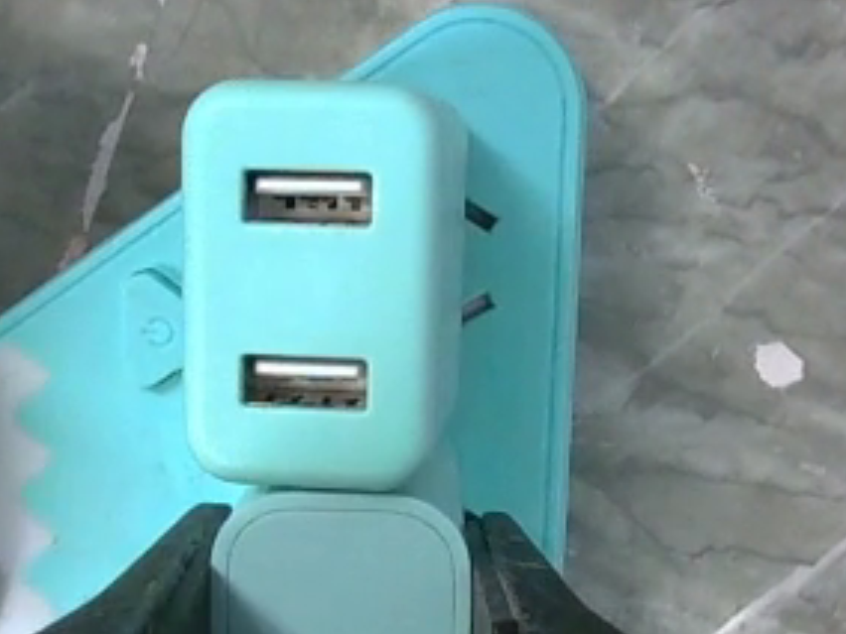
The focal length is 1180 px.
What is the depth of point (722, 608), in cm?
18.8
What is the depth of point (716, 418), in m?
0.182
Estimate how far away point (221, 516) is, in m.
0.147
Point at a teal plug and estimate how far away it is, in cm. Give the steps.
Position in the image: (323, 191)
Edges: (324, 84), (324, 489)
Apparent size = 489 - 84 = 405 px
True size ≈ 3.9 cm
Depth = focal length × true size / apparent size = 1180 × 3.9 / 405 = 11.4 cm
